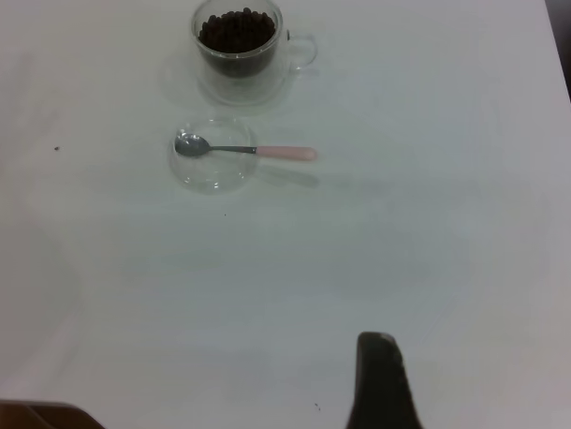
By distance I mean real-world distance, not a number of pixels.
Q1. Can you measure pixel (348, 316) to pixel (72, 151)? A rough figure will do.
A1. 299 millimeters

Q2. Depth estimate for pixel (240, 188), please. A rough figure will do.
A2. 521 millimeters

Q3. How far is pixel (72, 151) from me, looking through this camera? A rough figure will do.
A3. 539 millimeters

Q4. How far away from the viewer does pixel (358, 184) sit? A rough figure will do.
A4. 523 millimeters

